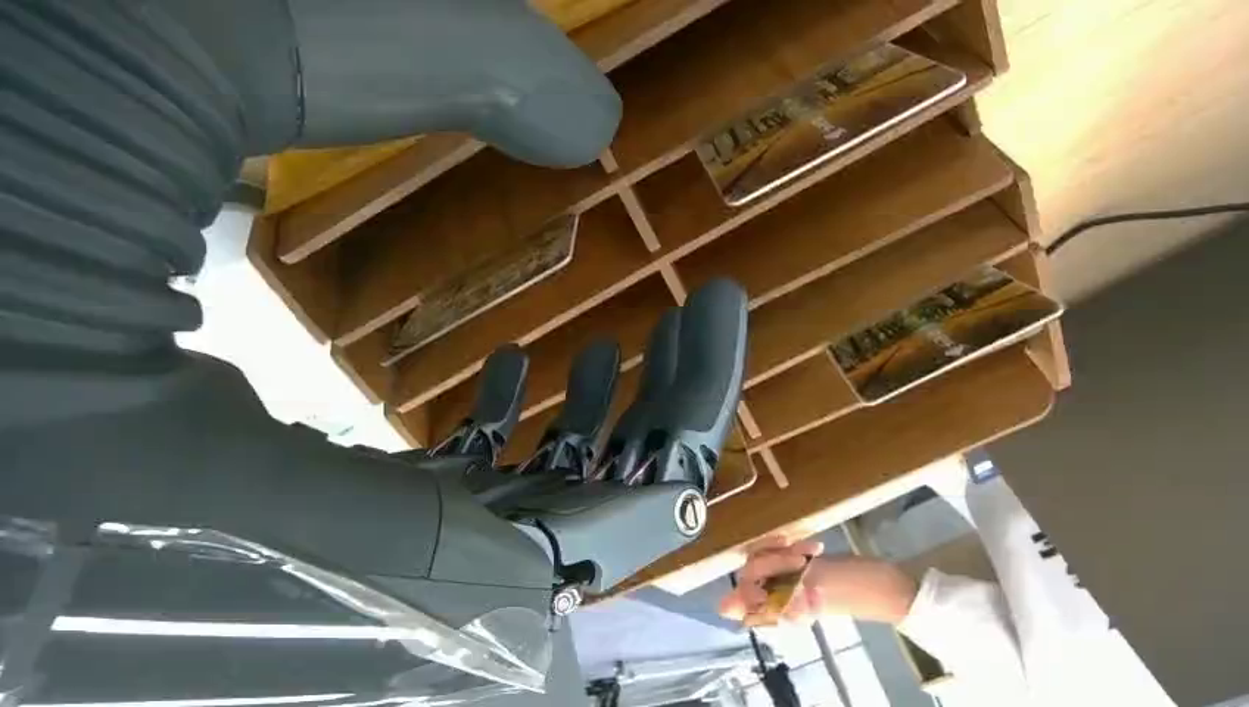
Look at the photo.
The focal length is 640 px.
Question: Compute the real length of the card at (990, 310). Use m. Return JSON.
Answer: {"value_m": 0.055}

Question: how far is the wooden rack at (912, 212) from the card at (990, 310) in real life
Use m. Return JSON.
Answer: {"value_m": 0.035}

